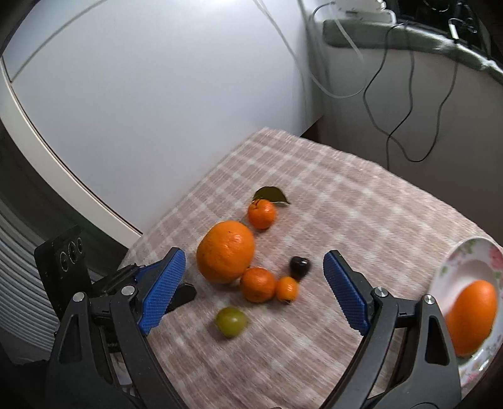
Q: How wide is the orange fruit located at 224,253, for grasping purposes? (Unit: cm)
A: 5.4
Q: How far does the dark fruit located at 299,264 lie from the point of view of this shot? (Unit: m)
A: 0.191
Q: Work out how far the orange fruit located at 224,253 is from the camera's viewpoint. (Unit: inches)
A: 7.0
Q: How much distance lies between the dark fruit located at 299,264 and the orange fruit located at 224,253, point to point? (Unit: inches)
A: 3.1
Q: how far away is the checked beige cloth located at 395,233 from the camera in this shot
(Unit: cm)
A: 18.3
